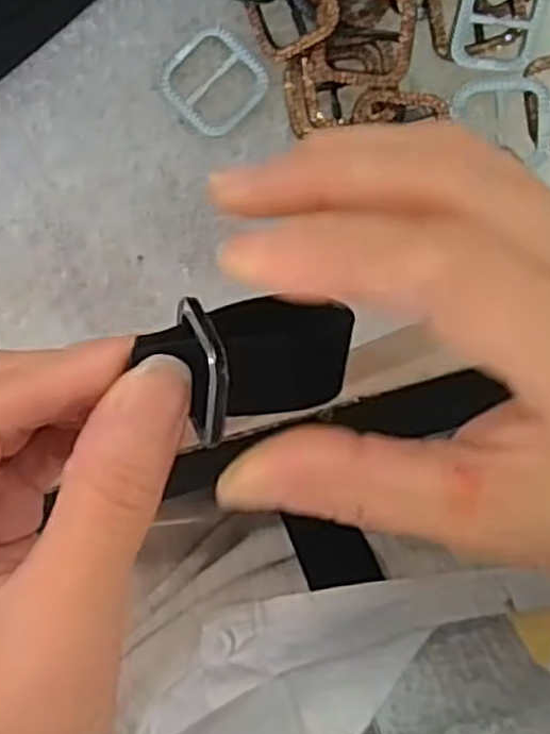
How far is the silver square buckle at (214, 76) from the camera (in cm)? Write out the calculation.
Edge pixels: (248, 49), (179, 119)
True span ≈ 3.0 cm
Span in the image = √((248 − 179)² + (119 − 49)²) = 98 px
Focal length ≈ 780 px
Distance = focal length × true span ÷ span in the image = 780 × 3.0 ÷ 98 = 23.9 cm
